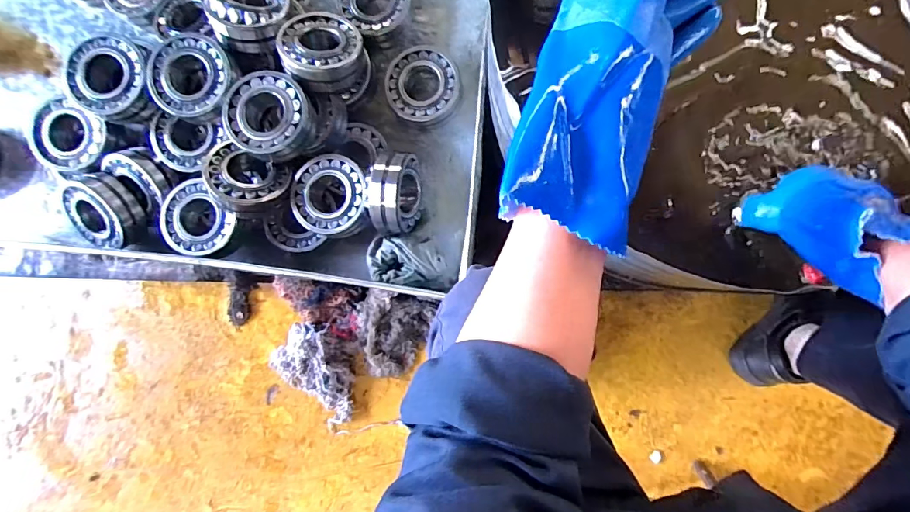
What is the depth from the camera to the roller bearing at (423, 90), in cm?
66.7
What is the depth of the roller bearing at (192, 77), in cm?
58.0
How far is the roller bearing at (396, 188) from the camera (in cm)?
62.6
